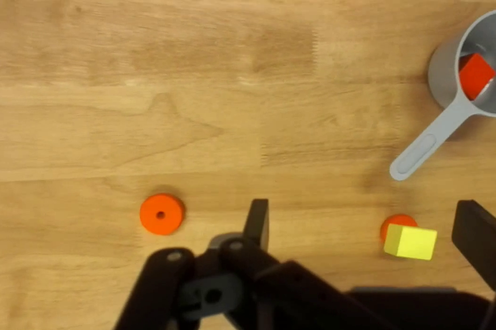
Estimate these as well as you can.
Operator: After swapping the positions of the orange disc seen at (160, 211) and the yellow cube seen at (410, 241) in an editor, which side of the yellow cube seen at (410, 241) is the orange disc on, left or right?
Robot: right
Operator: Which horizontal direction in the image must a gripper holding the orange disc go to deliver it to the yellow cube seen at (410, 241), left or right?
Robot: right
